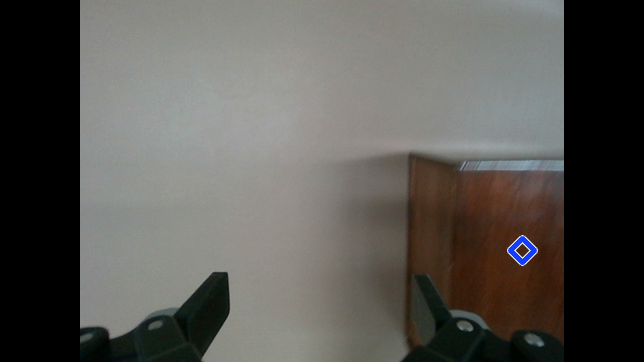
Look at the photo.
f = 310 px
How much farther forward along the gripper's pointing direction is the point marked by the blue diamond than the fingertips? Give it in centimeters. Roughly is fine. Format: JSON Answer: {"value_cm": 17}
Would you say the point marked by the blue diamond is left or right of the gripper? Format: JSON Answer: {"value": "right"}
